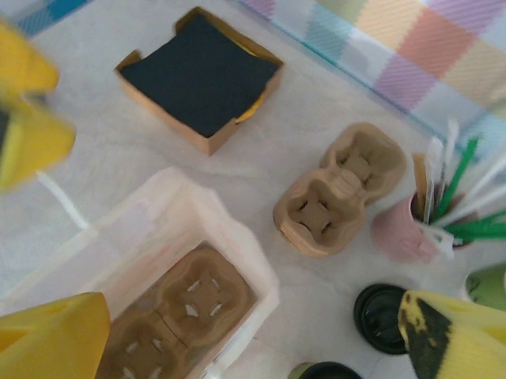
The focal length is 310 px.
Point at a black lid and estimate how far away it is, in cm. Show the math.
Pixel: (378, 303)
Edge pixels: (379, 284), (381, 350)
Size in pixels = √((381 − 379)² + (350 − 284)²) = 66 px
Actual size ≈ 8.5 cm
Depth = focal length × actual size / size in pixels = 310 × 8.5 / 66 = 39.9 cm
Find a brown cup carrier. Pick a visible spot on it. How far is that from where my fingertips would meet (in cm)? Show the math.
Where the fingertips would meet: at (254, 307), depth ≈ 9.3 cm
Brown cup carrier: at (320, 212), depth ≈ 45.3 cm
Ahead = object depth − fingertip depth = 45.3 − 9.3 = 36.0 cm
Right of the fingertips ≈ 10.2 cm
Down from the fingertips ≈ -0.3 cm
Total distance = √(ahead² + right² + down²) = √(36.0² + 10.2² + (-0.3)²) = 37.4 cm
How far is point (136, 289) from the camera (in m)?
0.361
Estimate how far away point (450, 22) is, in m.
0.457
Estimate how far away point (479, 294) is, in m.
0.436
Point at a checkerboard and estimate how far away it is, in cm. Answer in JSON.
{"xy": [431, 55], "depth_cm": 50.8}
